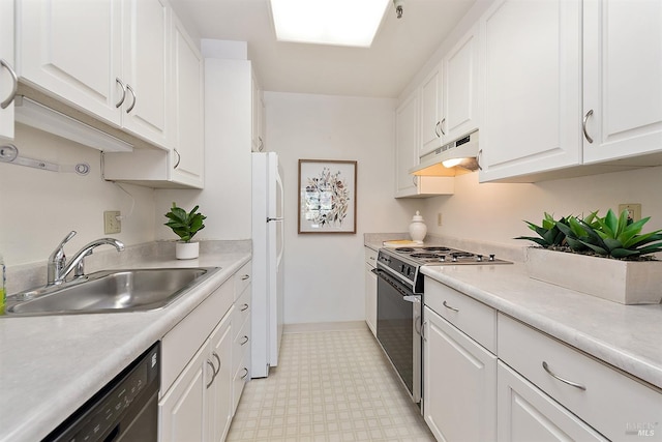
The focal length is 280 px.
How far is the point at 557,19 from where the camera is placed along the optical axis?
106cm

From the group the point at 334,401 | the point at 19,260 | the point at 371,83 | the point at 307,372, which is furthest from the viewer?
the point at 371,83

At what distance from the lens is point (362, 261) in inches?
115

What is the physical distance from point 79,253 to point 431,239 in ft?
8.48

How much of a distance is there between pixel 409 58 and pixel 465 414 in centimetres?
235

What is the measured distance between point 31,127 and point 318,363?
7.03ft

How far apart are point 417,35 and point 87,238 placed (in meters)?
2.32

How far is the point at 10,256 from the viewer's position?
3.10 ft

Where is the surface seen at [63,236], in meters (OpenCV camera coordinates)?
(-1.14, 0.07, 1.17)

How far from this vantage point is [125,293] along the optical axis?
1274mm

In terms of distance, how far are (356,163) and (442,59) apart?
1209 millimetres

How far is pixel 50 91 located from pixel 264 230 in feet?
4.38

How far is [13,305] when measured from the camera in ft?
2.70

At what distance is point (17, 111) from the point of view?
0.80m

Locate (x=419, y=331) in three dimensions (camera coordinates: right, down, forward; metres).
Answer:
(0.48, 0.60, 1.49)

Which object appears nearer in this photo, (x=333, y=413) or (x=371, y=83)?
(x=333, y=413)

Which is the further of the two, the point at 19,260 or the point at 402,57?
the point at 402,57

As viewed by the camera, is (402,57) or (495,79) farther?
(402,57)

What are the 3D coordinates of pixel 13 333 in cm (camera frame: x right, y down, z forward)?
(-72, 26, 62)

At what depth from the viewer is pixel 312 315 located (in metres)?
2.85

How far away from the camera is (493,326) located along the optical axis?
0.94 meters

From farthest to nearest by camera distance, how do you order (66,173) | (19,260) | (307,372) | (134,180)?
1. (307,372)
2. (134,180)
3. (66,173)
4. (19,260)

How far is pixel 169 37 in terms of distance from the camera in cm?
144
